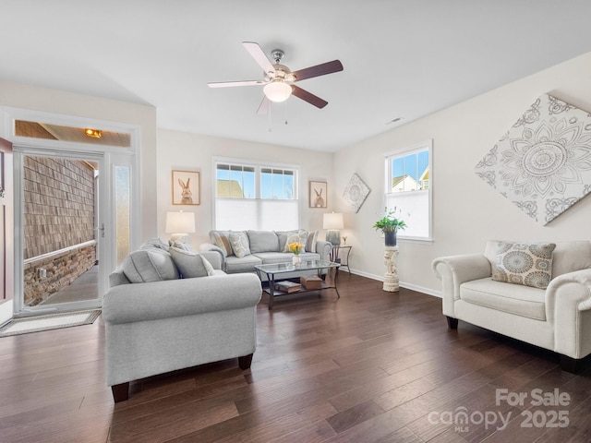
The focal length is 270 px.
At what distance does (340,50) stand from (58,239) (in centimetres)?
431

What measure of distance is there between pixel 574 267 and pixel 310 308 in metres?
2.58

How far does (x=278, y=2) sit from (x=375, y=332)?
2.91 m

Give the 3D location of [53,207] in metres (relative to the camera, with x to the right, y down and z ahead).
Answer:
(-3.30, -0.19, 3.65)

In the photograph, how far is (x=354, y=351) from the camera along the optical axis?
89.7 inches

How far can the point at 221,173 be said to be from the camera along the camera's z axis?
519 cm

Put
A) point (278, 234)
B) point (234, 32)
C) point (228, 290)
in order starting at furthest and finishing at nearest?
1. point (278, 234)
2. point (234, 32)
3. point (228, 290)

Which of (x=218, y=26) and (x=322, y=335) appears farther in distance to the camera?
(x=322, y=335)

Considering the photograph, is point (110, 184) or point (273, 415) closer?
point (273, 415)

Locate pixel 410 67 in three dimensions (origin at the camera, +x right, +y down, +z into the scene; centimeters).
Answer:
(118, -158, 275)

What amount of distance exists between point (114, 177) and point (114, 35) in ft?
6.15

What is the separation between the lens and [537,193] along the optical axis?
2.85m

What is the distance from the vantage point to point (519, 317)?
2.21m

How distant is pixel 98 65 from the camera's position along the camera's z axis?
2.70m

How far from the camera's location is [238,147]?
17.3 feet

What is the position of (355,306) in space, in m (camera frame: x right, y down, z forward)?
(0.76, 1.10, 3.43)

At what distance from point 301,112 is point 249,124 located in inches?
38.3

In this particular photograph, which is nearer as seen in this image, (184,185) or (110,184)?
(110,184)

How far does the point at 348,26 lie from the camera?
85.0 inches

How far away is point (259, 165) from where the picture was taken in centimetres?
550

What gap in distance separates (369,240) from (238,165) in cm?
296

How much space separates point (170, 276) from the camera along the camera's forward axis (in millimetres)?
1933

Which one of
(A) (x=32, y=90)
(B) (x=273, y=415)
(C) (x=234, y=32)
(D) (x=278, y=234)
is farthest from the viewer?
(D) (x=278, y=234)
